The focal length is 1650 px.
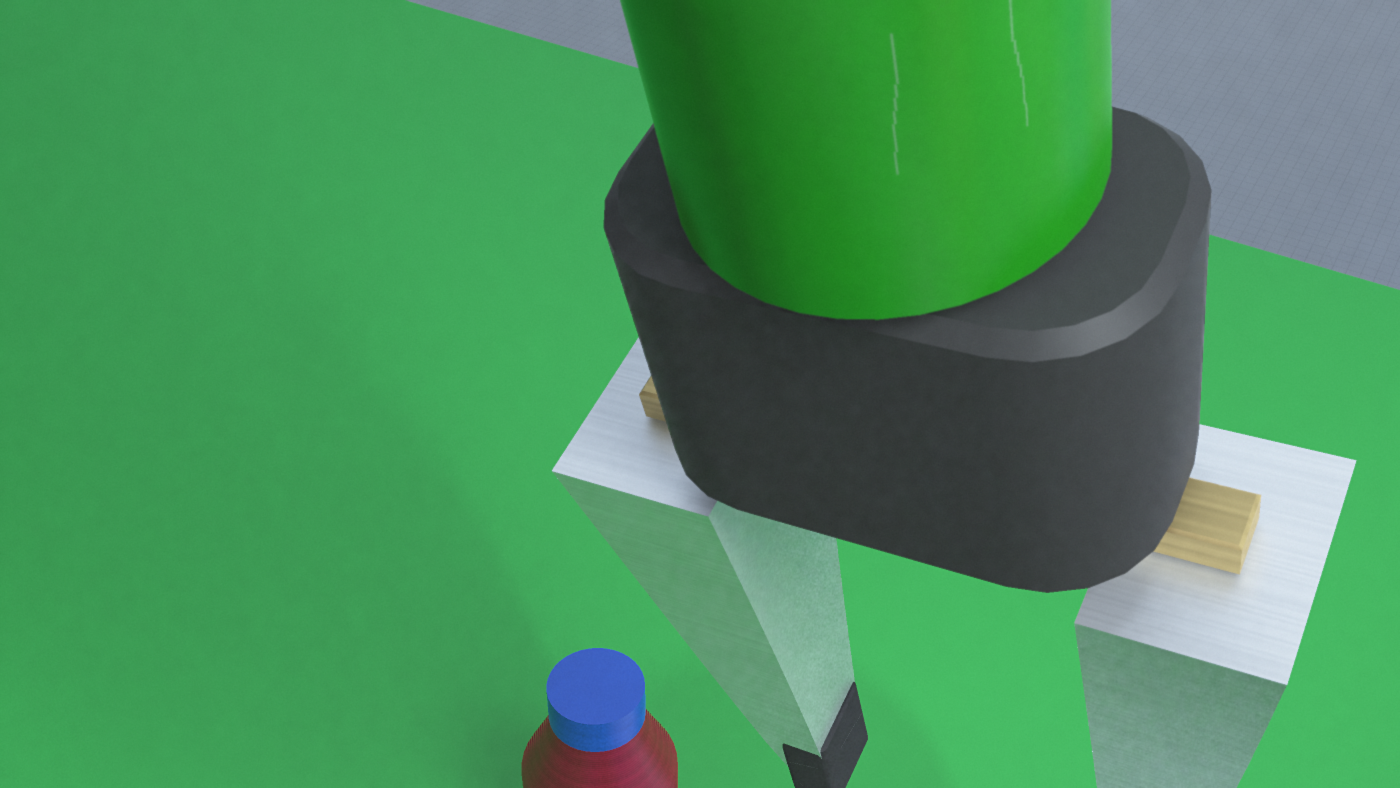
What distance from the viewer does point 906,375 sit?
0.180 metres

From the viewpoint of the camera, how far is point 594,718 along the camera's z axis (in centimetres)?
49.1

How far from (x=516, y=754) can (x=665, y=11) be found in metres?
0.518

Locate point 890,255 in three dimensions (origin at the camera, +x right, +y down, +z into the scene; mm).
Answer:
(19, -14, 164)

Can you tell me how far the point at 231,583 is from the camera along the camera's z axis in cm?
70.3

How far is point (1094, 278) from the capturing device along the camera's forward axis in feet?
0.568

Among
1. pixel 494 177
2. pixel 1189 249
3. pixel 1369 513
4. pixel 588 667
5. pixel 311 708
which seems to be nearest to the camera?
pixel 1189 249

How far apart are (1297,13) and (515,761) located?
2.655 m

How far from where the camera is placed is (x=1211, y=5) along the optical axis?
291.8 centimetres

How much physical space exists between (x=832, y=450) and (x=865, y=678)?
18.98 inches

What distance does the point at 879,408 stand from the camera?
187 mm

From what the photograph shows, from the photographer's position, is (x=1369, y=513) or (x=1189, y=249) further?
(x=1369, y=513)

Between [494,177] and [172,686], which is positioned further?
[494,177]

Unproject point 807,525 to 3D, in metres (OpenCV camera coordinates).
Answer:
(0.014, 0.017, 0.214)

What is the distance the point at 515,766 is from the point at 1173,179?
0.495m

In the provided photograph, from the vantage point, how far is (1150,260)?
0.173 meters

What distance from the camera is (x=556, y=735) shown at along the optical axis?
502 millimetres

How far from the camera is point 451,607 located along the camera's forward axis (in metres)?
0.693

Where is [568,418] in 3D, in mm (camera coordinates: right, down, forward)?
(-63, 12, 787)

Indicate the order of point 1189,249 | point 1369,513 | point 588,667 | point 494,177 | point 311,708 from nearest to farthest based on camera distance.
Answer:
point 1189,249 → point 588,667 → point 311,708 → point 1369,513 → point 494,177

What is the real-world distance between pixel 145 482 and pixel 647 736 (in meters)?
0.343

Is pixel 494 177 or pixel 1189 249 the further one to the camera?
pixel 494 177

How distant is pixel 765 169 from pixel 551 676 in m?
0.364
